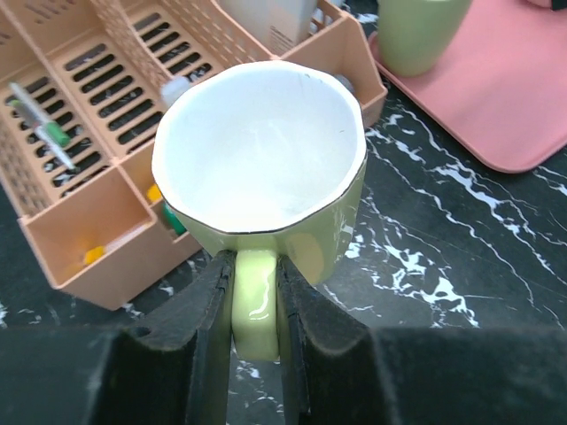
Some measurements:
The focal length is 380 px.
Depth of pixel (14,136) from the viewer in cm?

40

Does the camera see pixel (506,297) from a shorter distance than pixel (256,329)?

no

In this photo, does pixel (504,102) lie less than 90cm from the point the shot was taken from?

yes

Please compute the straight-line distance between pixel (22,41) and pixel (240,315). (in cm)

46

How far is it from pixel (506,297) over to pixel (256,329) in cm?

28

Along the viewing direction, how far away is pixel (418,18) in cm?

35

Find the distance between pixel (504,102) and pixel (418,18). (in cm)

14

